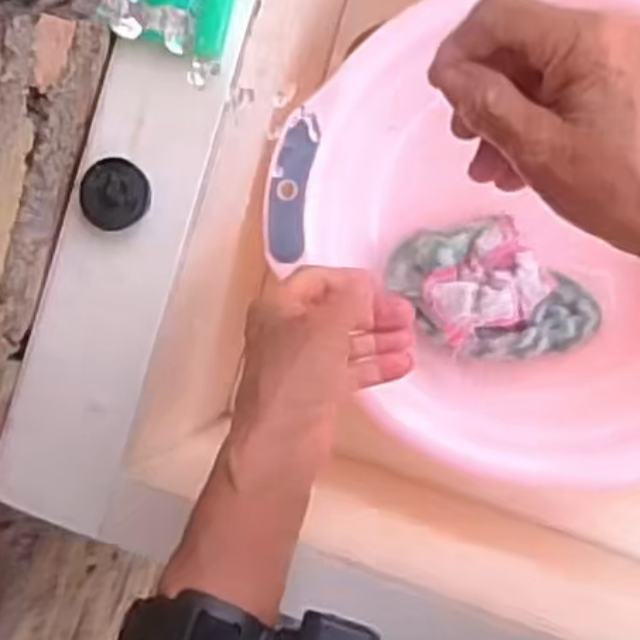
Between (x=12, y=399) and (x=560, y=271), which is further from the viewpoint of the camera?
(x=560, y=271)

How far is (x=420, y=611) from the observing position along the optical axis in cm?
48.3

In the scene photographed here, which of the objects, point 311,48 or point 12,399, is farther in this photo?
point 311,48

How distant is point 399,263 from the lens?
0.62 metres

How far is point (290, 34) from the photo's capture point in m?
0.55

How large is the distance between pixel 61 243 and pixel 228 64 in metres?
0.13

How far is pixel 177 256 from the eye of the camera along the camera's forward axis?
0.49 m

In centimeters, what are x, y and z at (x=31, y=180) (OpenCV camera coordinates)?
(-14.4, -7.0, 45.7)

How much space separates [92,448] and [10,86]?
7.82 inches

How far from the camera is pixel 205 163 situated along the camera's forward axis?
1.591 feet

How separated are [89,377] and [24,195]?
0.342 feet

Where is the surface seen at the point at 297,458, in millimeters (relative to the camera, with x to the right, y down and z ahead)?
(-11, 59, 415)

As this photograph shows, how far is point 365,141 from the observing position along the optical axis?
594mm

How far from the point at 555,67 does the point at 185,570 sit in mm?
245

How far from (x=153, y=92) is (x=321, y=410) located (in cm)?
19.1

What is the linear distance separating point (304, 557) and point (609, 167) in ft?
0.88

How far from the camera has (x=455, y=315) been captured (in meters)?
0.58

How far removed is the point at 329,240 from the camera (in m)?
0.59

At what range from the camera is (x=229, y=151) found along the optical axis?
0.51 m

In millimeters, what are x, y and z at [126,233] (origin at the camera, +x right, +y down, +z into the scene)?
(-103, -46, 488)
